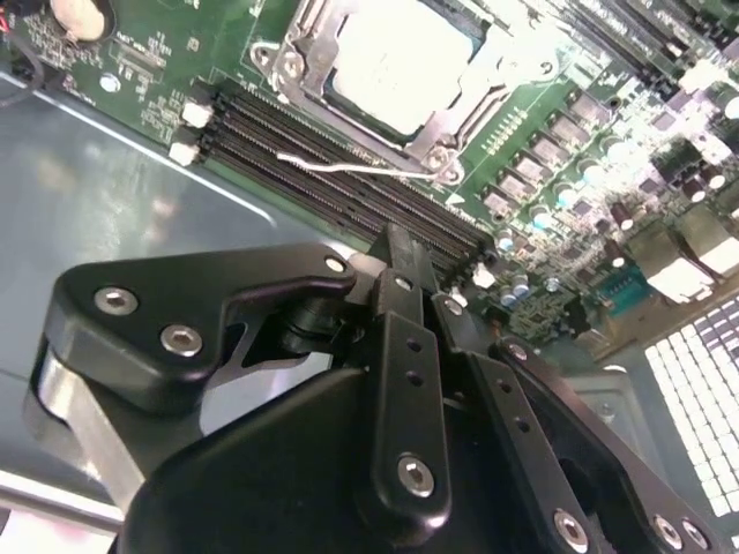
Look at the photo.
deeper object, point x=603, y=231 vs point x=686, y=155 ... point x=603, y=231
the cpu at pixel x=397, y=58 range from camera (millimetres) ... 170
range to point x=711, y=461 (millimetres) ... 170
